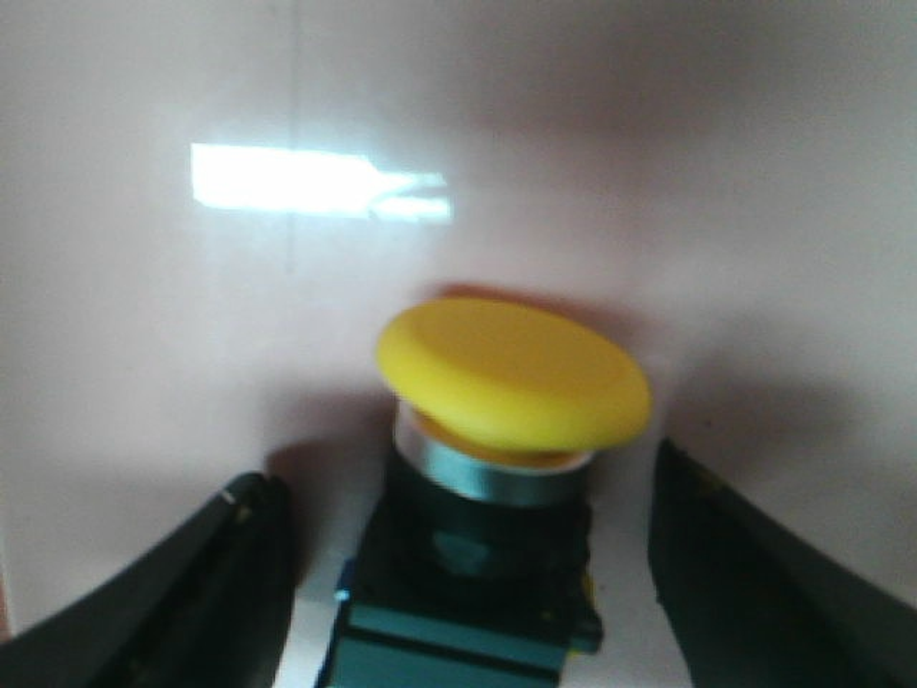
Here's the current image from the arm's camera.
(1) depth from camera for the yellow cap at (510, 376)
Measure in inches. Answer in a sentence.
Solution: In this image, the depth of the yellow cap at (510, 376) is roughly 3.4 in.
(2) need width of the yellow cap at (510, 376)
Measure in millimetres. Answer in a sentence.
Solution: Width-wise, the yellow cap at (510, 376) comes in at 37 mm.
